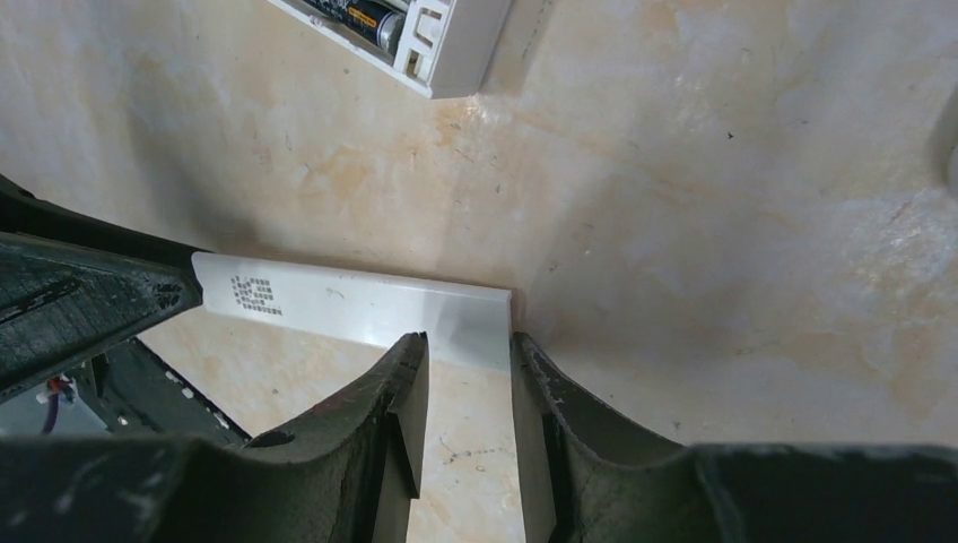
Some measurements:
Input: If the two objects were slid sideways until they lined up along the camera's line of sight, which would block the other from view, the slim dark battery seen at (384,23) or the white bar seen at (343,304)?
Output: The slim dark battery.
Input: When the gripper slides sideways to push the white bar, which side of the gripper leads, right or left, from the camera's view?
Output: Left.
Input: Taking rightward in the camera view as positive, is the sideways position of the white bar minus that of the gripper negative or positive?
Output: Negative.
